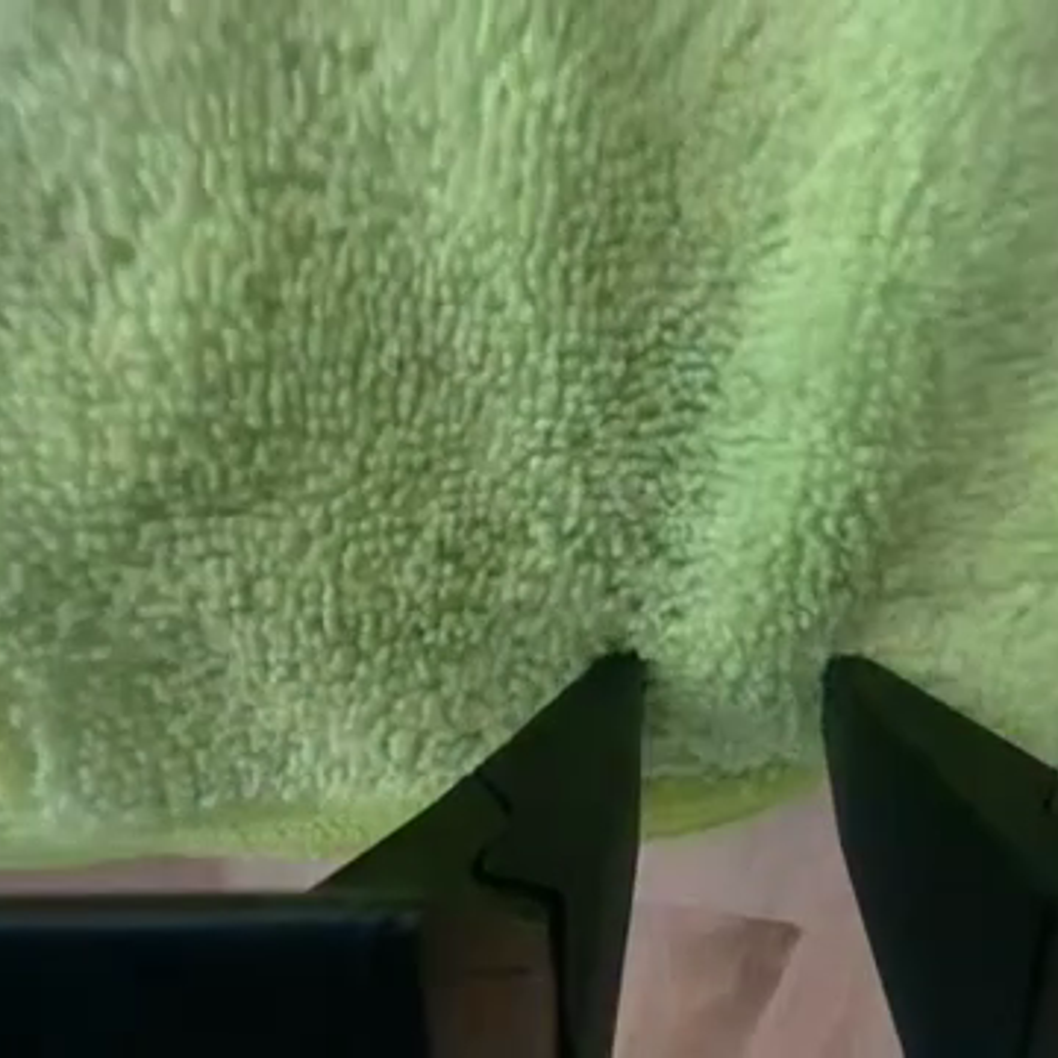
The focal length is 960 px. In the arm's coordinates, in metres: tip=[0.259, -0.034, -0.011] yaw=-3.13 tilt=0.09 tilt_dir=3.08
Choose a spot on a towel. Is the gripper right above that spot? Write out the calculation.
Towel: pixel (368, 354)
Going straight down, the gripper lands at: (746, 703)
Offset right in the picture: about -0.039 m
Offset up in the picture: about 0.040 m
Picture right, in the arm's axes = (cos(yaw), sin(yaw)) = (cos(-3.13), sin(-3.13)) = (-1.000, -0.012)
Picture up, in the arm's axes = (-sin(yaw), cos(yaw)) = (0.012, -1.000)
Move = offset right * picture right + offset up * picture up = -0.039 * (-1.000, -0.012) + 0.040 * (0.012, -1.000) = (0.039, -0.040) m
New position = tip + move = (0.259, -0.034) + (0.039, -0.040) = (0.298, -0.074) m
Length of the move = sqrt(0.039^2 + (-0.040)^2) = 0.056 m
Lined up (within 0.02 m)? 0.056 >= 0.02, so no
